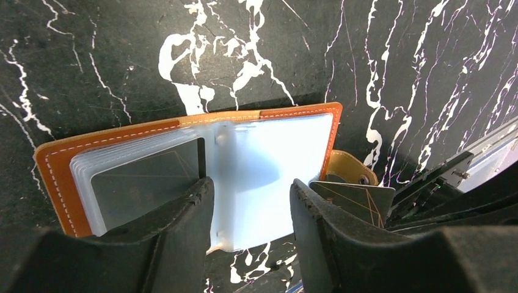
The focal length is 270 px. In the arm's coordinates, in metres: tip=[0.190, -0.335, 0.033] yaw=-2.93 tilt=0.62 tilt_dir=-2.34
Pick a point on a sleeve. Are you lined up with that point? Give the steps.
Sleeve: pixel (275, 153)
Spot straight below the gripper: (247, 178)
Offset right in the picture ~ 0.018 m
Offset up in the picture ~ 0.012 m
Picture right, in the arm's axes = (cos(yaw), sin(yaw)) = (cos(-2.93), sin(-2.93)) = (-0.978, -0.210)
Picture up, in the arm's axes = (-sin(yaw), cos(yaw)) = (0.210, -0.978)
Move = offset right * picture right + offset up * picture up = 0.018 * (-0.978, -0.210) + 0.012 * (0.210, -0.978) = (-0.015, -0.016) m
Target = tip + move = (0.190, -0.335) + (-0.015, -0.016) = (0.175, -0.351) m
Distance to move = sqrt((-0.015)**2 + (-0.016)**2) = 0.022 m
Lined up (within 0.02 m)? 0.022 >= 0.02, so no
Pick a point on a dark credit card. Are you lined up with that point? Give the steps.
Dark credit card: pixel (357, 195)
Spot straight below the gripper: (247, 178)
Offset right in the picture ~ 0.068 m
Offset up in the picture ~ -0.025 m
Picture right, in the arm's axes = (cos(yaw), sin(yaw)) = (cos(-2.93), sin(-2.93)) = (-0.978, -0.210)
Picture up, in the arm's axes = (-sin(yaw), cos(yaw)) = (0.210, -0.978)
Move = offset right * picture right + offset up * picture up = 0.068 * (-0.978, -0.210) + (-0.025) * (0.210, -0.978) = (-0.072, 0.010) m
Target = tip + move = (0.190, -0.335) + (-0.072, 0.010) = (0.118, -0.325) m
Distance to move = sqrt((-0.072)**2 + 0.010**2) = 0.073 m
Lined up (within 0.02 m)? 0.073 >= 0.02, so no
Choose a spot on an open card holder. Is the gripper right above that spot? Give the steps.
Open card holder: pixel (57, 165)
Spot straight below the gripper: (247, 178)
Offset right in the picture ~ -0.081 m
Offset up in the picture ~ 0.035 m
Picture right, in the arm's axes = (cos(yaw), sin(yaw)) = (cos(-2.93), sin(-2.93)) = (-0.978, -0.210)
Picture up, in the arm's axes = (-sin(yaw), cos(yaw)) = (0.210, -0.978)
Move = offset right * picture right + offset up * picture up = -0.081 * (-0.978, -0.210) + 0.035 * (0.210, -0.978) = (0.087, -0.017) m
Target = tip + move = (0.190, -0.335) + (0.087, -0.017) = (0.277, -0.352) m
Distance to move = sqrt(0.087**2 + (-0.017)**2) = 0.089 m
Lined up (within 0.02 m)? 0.089 >= 0.02, so no
